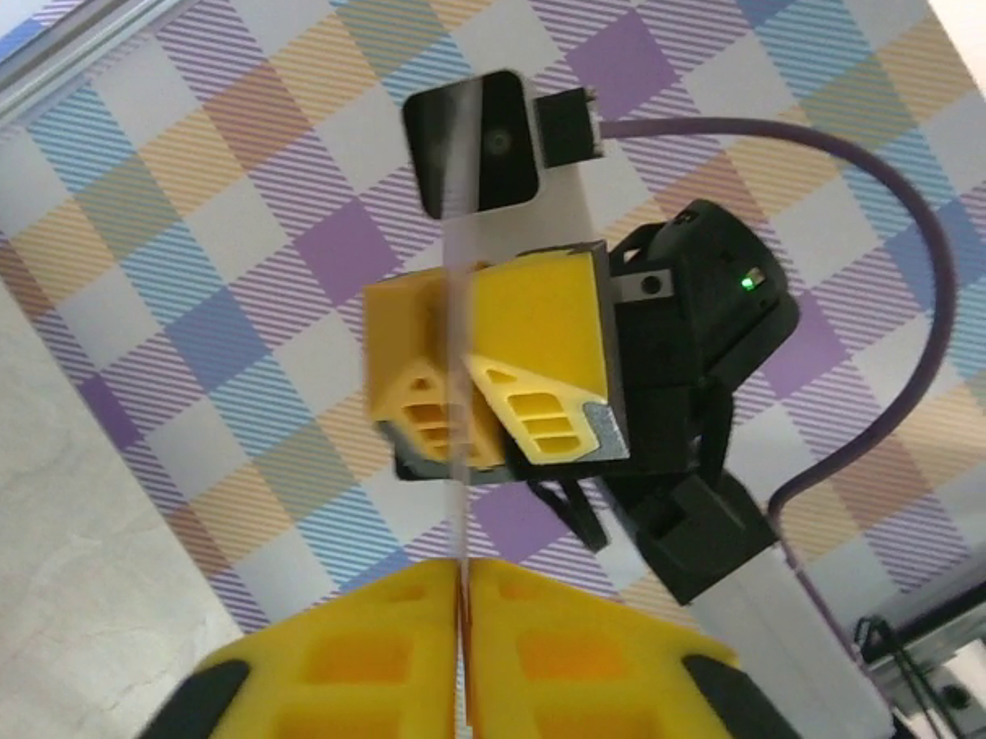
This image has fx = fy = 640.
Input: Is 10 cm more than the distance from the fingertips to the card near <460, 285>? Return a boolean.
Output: True
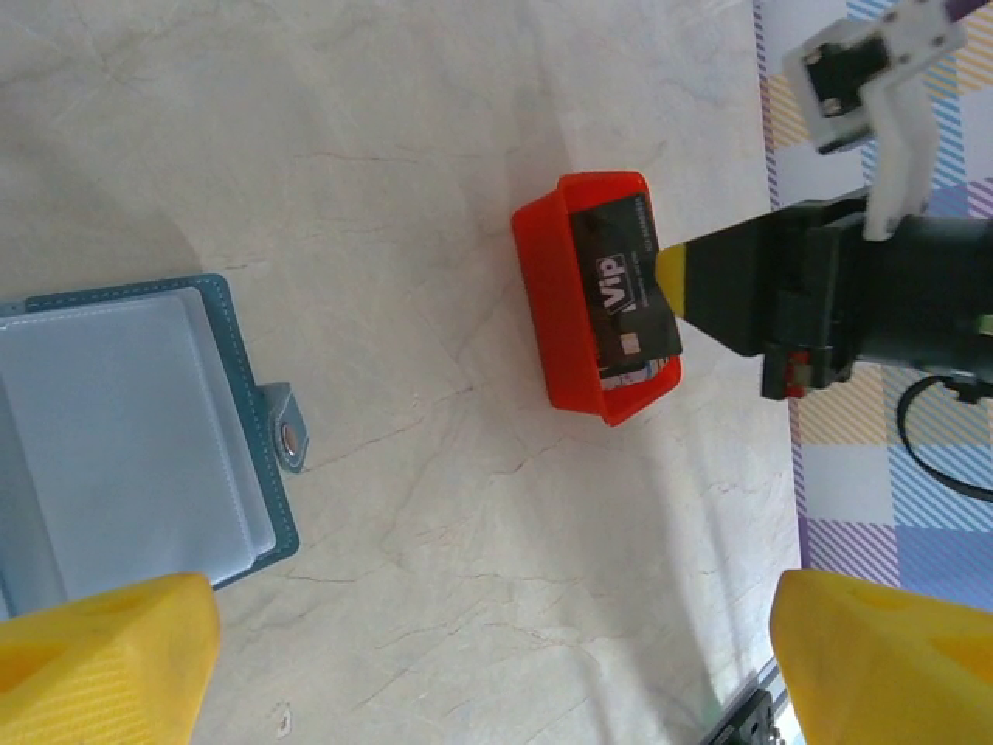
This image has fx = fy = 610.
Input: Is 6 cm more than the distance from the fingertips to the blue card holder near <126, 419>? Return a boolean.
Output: False
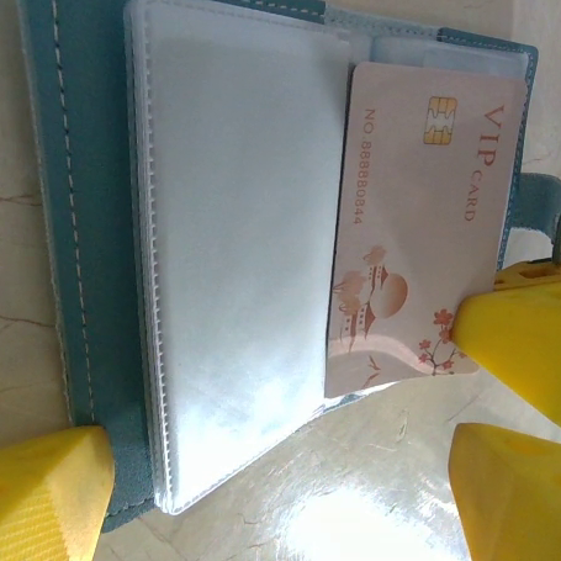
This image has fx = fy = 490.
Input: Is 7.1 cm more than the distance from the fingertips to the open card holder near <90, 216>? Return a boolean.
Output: True
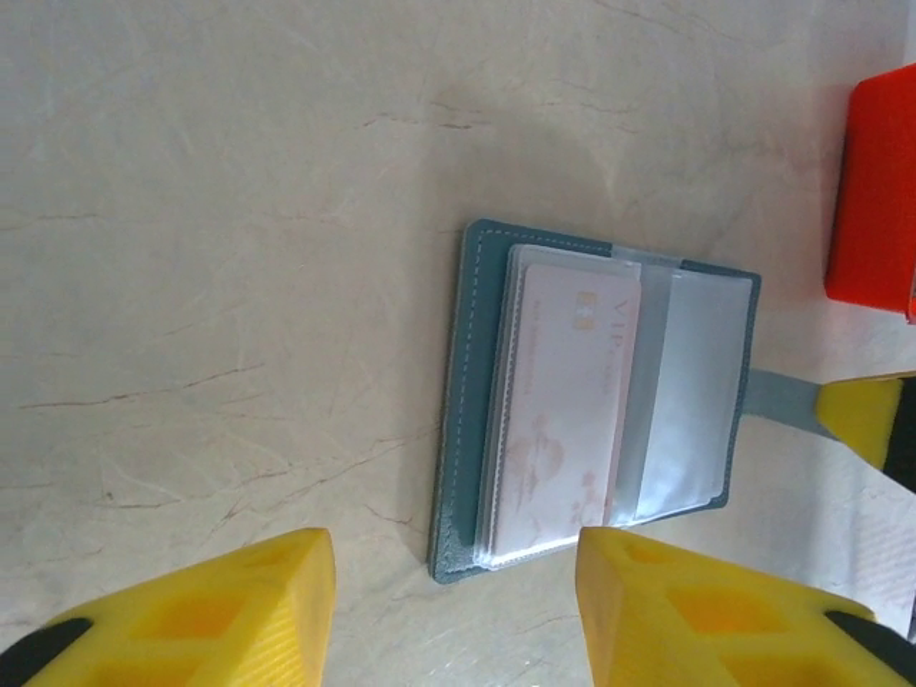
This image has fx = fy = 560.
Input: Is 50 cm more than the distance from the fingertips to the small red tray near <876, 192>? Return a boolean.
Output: True
